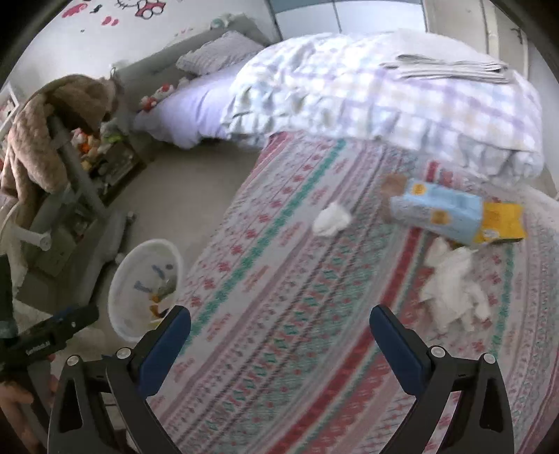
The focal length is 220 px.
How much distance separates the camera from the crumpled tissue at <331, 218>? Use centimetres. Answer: ~23.8 centimetres
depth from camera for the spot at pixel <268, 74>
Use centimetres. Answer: ~33.6 centimetres
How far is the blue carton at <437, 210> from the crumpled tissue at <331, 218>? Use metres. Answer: ~0.119 metres
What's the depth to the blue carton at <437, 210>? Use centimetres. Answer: ~17.0 centimetres
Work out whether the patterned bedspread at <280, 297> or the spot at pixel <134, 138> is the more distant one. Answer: the spot at pixel <134, 138>
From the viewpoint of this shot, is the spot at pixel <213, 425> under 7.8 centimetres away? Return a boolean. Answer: false
